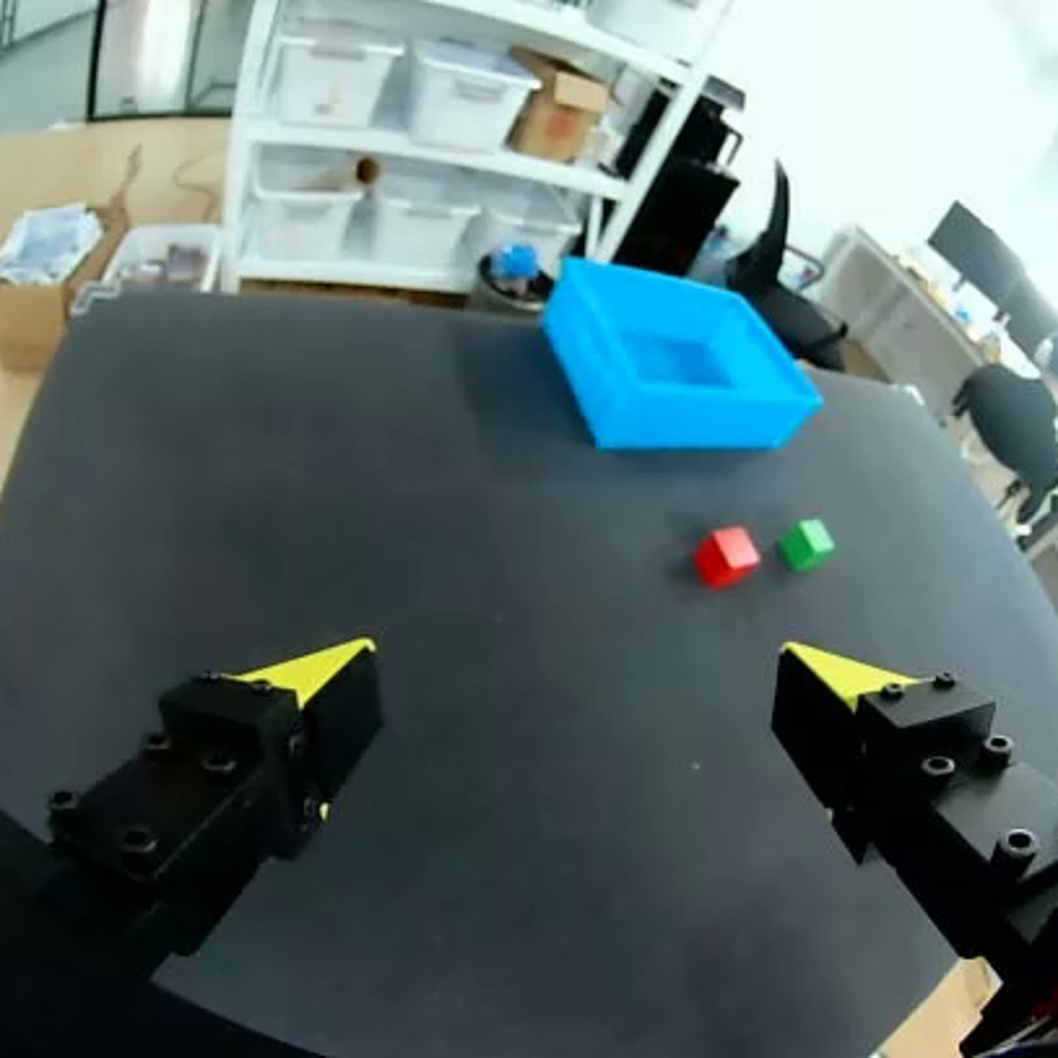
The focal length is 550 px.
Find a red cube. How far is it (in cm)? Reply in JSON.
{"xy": [723, 560], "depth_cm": 36.3}
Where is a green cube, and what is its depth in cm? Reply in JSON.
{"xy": [804, 547], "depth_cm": 41.6}
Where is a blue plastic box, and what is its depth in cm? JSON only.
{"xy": [671, 365], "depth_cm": 55.2}
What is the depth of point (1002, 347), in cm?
205.7
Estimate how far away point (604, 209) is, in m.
1.699
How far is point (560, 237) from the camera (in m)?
1.580
